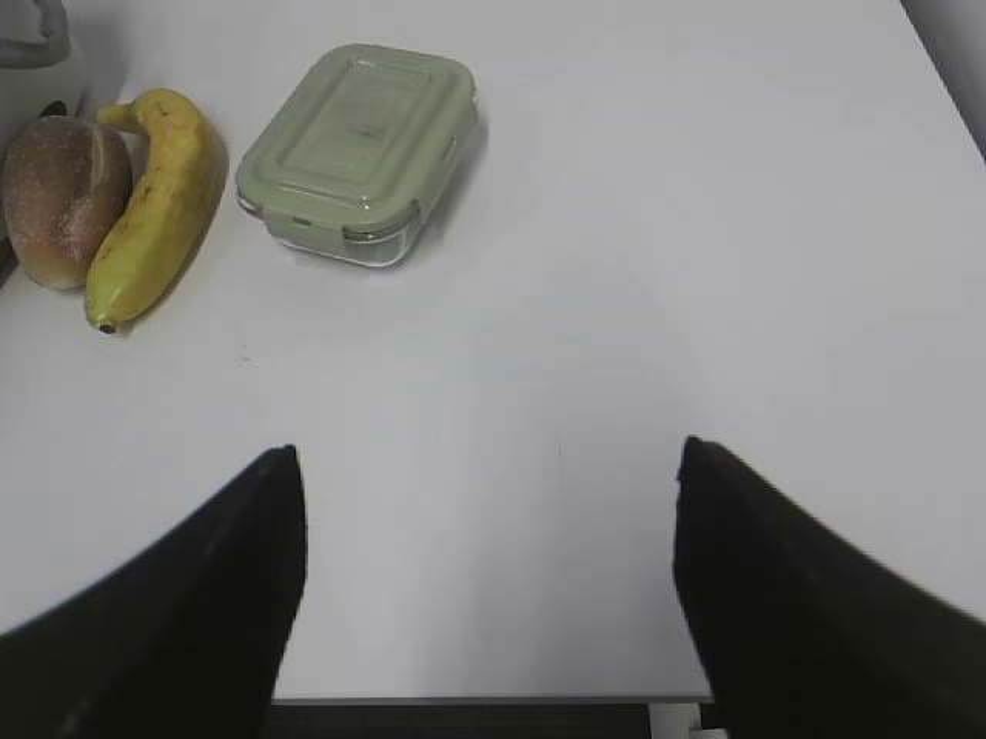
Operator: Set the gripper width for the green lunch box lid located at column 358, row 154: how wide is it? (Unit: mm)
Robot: 104 millimeters
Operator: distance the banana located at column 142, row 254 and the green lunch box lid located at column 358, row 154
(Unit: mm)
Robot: 127 millimeters
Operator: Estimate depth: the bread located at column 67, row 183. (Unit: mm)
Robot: 408 millimeters
